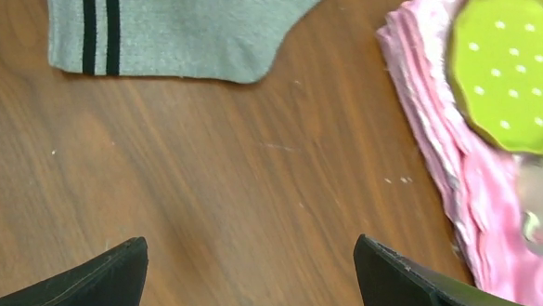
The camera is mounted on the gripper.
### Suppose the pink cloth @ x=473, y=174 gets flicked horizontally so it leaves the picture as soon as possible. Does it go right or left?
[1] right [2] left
[1]

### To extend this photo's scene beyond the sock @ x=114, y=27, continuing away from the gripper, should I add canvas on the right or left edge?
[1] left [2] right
[1]

